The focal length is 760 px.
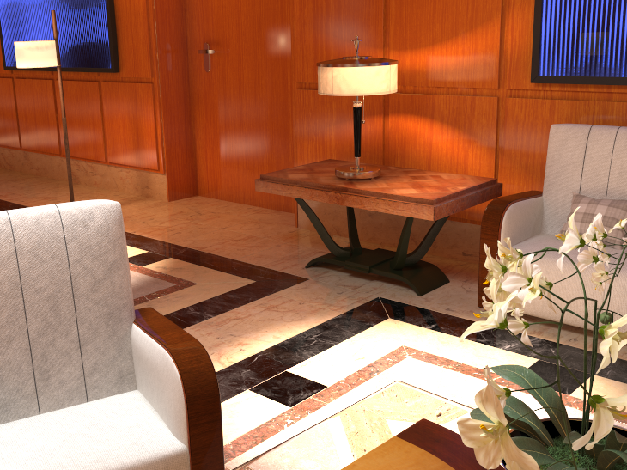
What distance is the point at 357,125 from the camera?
4392 millimetres

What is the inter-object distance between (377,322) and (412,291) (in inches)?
20.2

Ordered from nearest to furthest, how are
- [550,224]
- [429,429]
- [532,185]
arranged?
[429,429], [550,224], [532,185]

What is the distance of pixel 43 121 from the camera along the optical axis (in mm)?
7722

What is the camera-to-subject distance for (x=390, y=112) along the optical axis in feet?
16.2

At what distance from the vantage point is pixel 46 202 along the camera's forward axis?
6.80 m

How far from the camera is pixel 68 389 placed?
7.51 feet

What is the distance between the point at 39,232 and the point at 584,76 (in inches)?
118

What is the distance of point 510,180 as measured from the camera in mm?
4518

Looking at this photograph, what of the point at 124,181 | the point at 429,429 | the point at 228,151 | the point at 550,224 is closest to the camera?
the point at 429,429

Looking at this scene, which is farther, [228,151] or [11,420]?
[228,151]

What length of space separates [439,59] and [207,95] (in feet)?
8.43

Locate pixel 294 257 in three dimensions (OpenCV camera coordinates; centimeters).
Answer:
(-13, 15, 503)

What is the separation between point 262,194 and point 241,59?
1.13 metres

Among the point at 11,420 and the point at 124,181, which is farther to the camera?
the point at 124,181

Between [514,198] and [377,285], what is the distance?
0.96m

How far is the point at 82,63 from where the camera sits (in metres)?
6.96

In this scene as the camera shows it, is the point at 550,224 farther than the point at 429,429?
Yes

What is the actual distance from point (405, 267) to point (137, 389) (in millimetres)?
2339

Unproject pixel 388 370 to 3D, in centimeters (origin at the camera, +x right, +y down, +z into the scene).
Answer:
(33, 59, 337)

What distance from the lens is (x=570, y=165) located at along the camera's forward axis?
3.97 meters

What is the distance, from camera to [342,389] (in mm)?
3201

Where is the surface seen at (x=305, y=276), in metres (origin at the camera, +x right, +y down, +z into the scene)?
(-0.05, 0.25, 4.64)
